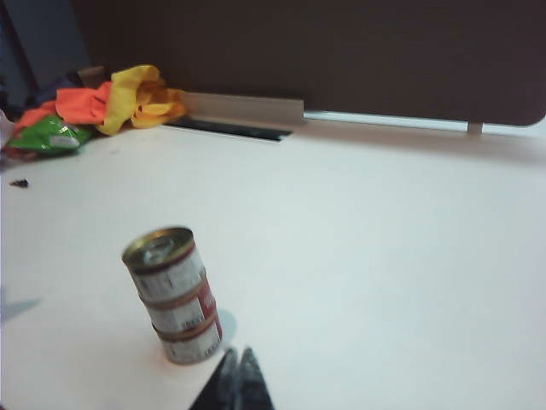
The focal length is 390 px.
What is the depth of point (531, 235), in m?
0.422
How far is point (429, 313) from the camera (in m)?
0.344
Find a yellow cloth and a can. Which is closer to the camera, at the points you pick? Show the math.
Yellow cloth: at (141, 98), depth ≈ 96.1 cm
Can: at (164, 264), depth ≈ 27.5 cm
Compare the depths: 27.5 < 96.1
Closer: can
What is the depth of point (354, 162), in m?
0.632
